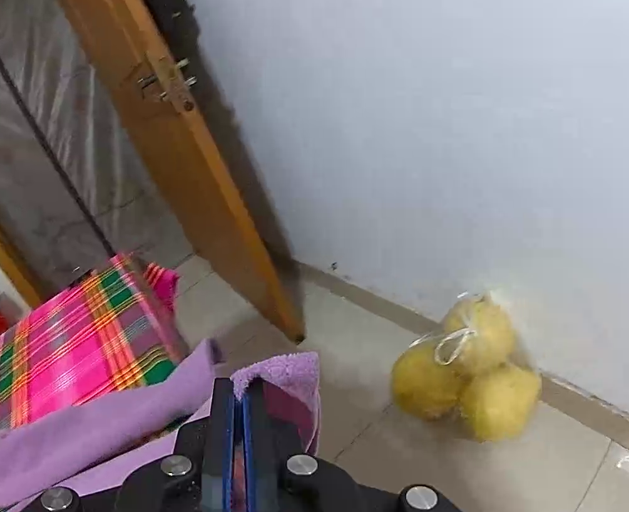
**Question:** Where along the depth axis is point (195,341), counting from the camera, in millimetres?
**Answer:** 1469 millimetres

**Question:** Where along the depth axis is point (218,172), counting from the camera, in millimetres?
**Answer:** 959 millimetres

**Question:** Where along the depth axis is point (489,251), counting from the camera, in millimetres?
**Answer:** 772 millimetres

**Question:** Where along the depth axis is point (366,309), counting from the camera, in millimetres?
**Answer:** 1312 millimetres

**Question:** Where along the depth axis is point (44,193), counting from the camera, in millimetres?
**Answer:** 1498 millimetres

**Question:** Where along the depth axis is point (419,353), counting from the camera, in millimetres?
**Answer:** 871 millimetres

